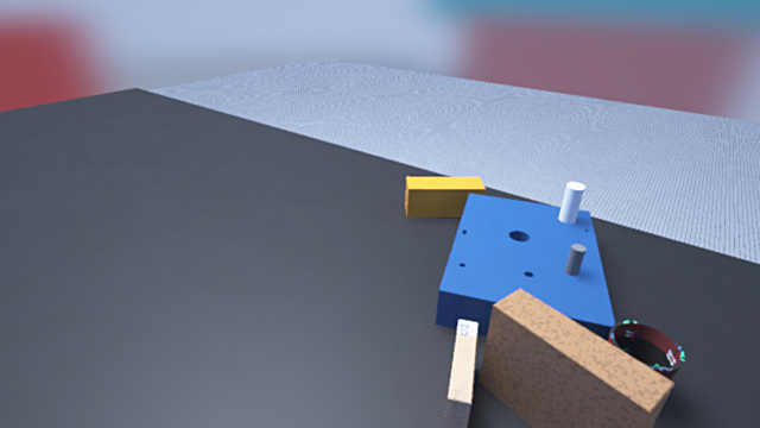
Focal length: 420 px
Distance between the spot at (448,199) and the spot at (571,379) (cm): 34.3 centimetres
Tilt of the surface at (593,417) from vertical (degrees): 0°
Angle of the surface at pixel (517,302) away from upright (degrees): 90°
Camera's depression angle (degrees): 29°
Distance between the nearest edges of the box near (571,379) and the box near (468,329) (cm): 0.8 centimetres
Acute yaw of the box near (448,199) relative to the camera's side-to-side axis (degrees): 1°
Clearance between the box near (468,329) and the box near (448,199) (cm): 26.2 centimetres
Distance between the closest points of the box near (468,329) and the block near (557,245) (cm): 4.0 centimetres
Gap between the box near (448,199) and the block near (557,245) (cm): 0.7 centimetres
